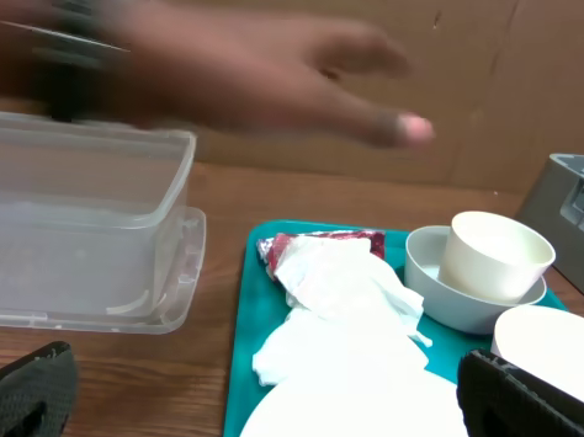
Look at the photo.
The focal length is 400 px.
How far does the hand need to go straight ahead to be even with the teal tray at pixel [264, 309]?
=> 207 mm
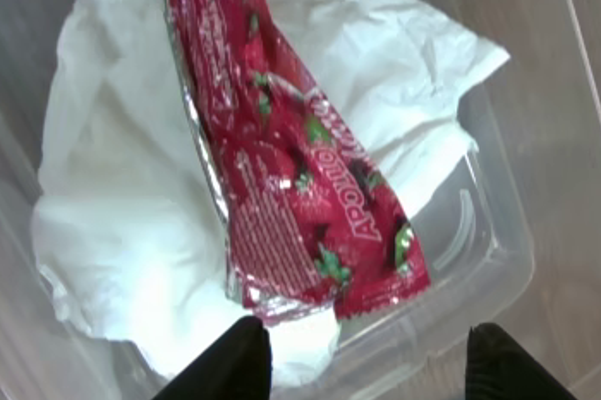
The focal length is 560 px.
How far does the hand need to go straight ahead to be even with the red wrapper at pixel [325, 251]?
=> 73 mm
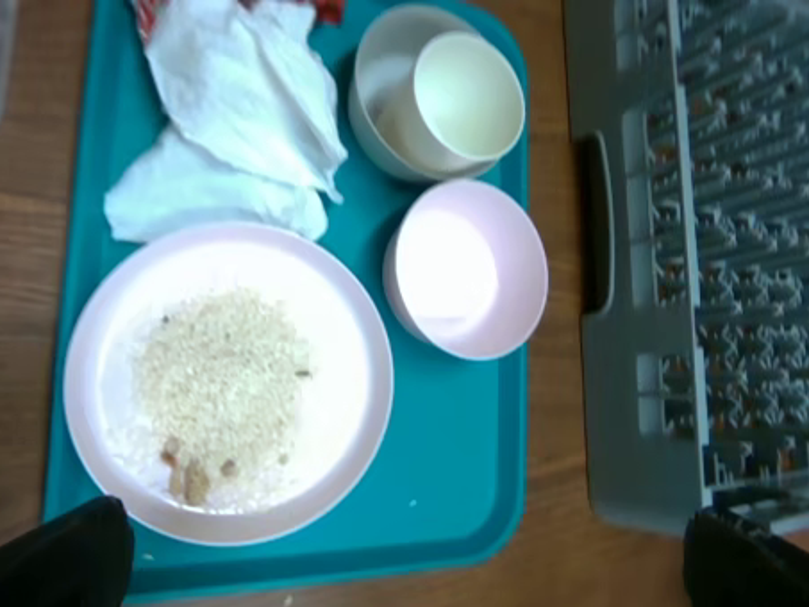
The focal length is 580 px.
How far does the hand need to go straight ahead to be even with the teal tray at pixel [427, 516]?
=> 234 mm
